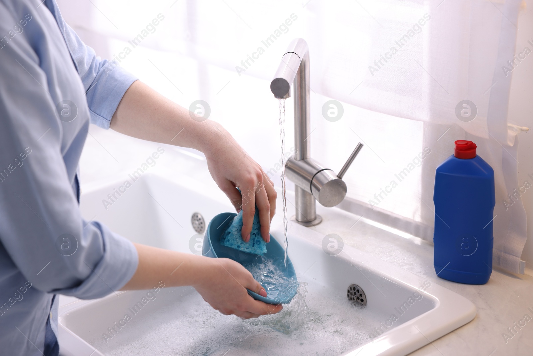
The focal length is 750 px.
estimated 3D distance, the blue plastic bottle at [464, 217] to the blue sponge at [237, 239]: 0.333 m.
the blue bowl at [251, 259] ↔ point [453, 196] distance: 0.326 m.
dist point [526, 119] to point [5, 122]: 0.718 m.
camera depth of the blue bowl at [251, 259]: 1.178 m.
viewer distance to point [526, 119]: 1.084 m.
camera-nearest of point [97, 242] and the blue plastic bottle at [464, 217]: Point [97, 242].
depth to point [453, 196]: 1.079 m.
the blue sponge at [237, 239] depth (from camera): 1.117 m.
